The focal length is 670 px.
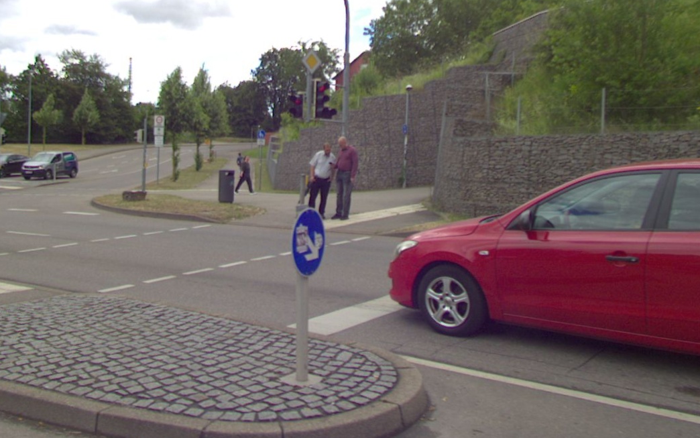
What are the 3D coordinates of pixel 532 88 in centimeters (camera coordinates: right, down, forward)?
(510, -364, 1965)

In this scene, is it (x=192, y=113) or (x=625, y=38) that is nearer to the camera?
(x=625, y=38)

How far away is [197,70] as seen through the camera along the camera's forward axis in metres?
52.1

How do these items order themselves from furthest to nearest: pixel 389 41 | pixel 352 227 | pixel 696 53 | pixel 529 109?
pixel 389 41 > pixel 529 109 > pixel 696 53 > pixel 352 227

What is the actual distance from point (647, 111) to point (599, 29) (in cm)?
201

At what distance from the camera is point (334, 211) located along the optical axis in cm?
1548

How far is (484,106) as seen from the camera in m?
18.5

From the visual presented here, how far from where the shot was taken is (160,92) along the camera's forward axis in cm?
3603

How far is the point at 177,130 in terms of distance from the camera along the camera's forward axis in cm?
3719

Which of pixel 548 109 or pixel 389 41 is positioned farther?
pixel 389 41

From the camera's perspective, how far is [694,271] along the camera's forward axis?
476 cm

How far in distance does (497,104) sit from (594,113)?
2670mm

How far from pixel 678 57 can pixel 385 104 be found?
1436 cm

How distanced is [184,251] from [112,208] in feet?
30.3

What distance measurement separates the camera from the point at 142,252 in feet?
33.5

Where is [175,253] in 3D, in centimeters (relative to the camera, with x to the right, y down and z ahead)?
(-271, 53, 1017)

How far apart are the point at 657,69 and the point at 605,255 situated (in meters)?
11.2

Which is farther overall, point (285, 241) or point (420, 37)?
point (420, 37)

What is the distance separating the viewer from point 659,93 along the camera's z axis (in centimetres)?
1510

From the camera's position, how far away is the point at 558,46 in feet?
60.9

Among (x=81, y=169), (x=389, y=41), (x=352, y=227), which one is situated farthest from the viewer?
(x=389, y=41)

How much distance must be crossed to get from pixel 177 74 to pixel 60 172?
12.1 metres

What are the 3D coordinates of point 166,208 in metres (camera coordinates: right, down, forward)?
(-4.78, -0.26, 16.96)
